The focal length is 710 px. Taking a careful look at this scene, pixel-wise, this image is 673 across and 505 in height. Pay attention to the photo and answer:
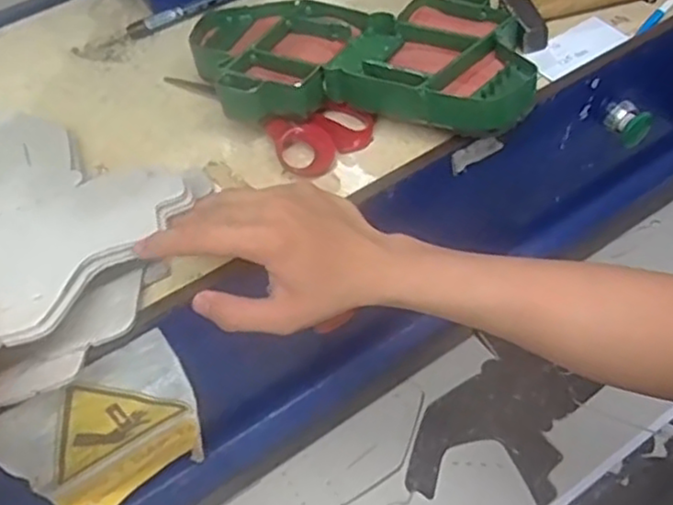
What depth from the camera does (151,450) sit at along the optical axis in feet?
1.940

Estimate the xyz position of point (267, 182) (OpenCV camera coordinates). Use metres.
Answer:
(-0.053, -0.056, 0.562)

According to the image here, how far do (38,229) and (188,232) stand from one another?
0.384 ft

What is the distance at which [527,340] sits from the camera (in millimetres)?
466

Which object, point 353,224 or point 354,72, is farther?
point 354,72

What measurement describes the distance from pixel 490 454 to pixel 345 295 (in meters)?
0.338

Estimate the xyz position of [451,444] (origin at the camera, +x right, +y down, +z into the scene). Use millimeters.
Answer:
(120, 199, 733)

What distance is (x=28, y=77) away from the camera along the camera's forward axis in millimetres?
680

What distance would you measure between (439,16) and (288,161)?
0.614 ft

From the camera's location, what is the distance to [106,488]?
1.923ft

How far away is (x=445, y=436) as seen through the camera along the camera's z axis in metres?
0.739

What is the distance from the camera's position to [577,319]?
0.449m

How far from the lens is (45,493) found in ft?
1.812

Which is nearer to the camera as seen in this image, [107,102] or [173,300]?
[173,300]

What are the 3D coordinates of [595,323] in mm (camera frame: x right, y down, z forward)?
(169, 46, 446)

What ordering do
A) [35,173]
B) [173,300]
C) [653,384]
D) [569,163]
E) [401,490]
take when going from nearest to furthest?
1. [653,384]
2. [173,300]
3. [35,173]
4. [569,163]
5. [401,490]

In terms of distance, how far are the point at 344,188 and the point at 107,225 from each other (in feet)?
0.557

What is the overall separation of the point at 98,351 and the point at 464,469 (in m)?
0.396

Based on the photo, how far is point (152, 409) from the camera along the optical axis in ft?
1.813

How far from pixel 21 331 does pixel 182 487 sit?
0.826 feet

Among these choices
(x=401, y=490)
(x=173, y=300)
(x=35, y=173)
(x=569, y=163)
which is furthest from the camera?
(x=401, y=490)

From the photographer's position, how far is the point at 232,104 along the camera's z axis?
0.561m

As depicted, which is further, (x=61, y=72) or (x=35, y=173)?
(x=61, y=72)
